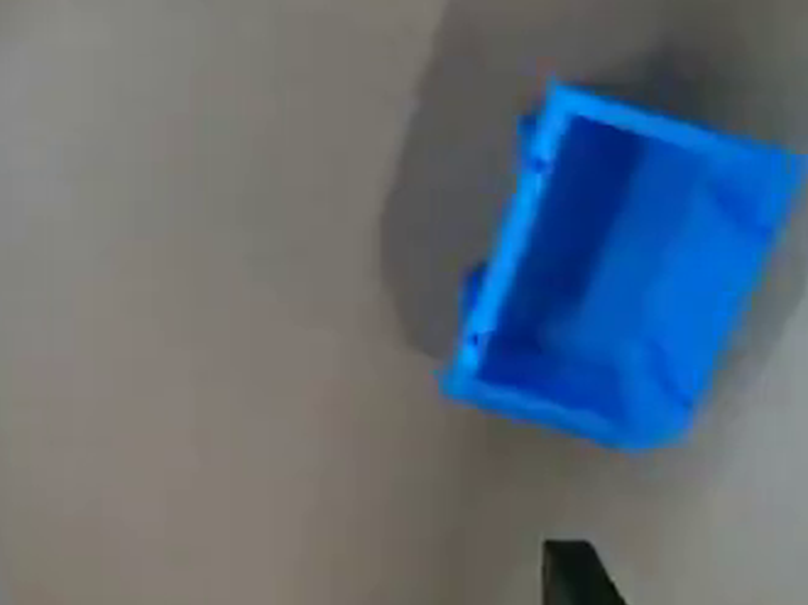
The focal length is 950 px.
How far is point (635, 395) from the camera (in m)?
0.483
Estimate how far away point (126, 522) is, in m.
0.598
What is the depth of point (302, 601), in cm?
59.5
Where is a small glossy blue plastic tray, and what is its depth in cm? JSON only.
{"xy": [645, 219], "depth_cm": 48.7}
